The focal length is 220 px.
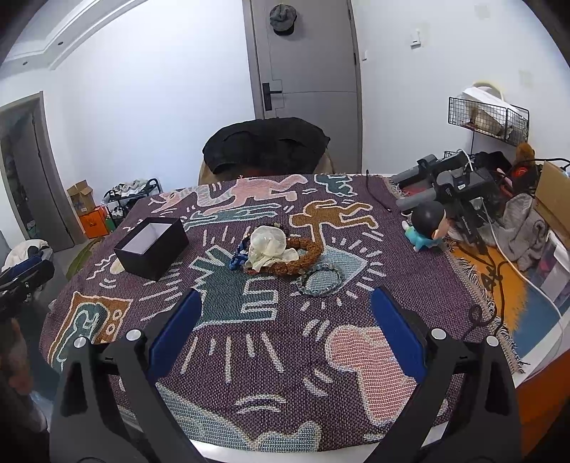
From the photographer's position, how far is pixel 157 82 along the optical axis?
1.37 meters

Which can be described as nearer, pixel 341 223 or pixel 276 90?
pixel 341 223

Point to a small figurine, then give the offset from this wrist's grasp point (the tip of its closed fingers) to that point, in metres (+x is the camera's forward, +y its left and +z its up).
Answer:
[426,226], offset (0.169, -0.224, 0.039)

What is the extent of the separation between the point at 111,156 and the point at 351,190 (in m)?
2.37

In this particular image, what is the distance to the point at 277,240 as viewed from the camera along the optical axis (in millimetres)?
347

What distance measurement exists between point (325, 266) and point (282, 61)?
174.8cm

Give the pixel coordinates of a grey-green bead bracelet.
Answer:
[321,281]

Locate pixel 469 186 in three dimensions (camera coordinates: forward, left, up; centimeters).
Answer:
(29.4, -34.0, 7.8)

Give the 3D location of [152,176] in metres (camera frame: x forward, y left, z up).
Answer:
(1.848, 1.321, 0.517)

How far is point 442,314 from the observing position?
0.740 feet

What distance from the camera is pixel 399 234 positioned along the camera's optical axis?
0.38 m

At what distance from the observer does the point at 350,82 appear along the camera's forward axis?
149.0 centimetres

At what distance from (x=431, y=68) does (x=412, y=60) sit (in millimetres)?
177

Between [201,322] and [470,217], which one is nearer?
[201,322]

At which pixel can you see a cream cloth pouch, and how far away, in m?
(269,246), 0.337 m

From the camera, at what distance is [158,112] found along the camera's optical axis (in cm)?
152.5

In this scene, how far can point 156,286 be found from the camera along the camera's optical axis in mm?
325

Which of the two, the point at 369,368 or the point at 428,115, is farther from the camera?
the point at 428,115

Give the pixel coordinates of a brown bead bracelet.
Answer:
(303,258)

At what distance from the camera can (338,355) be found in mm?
212

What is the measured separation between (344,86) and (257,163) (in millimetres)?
1313
